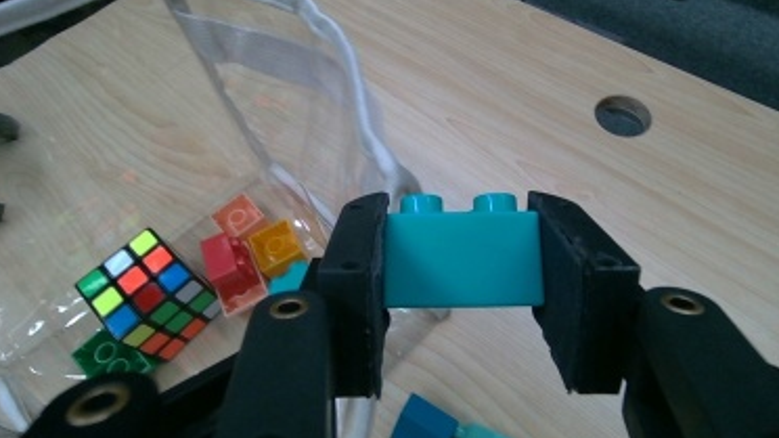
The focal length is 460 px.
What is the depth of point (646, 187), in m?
0.366
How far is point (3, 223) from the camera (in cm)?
37.7
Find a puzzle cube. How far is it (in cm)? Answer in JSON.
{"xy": [151, 300], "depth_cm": 27.5}
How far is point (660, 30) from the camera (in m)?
1.386
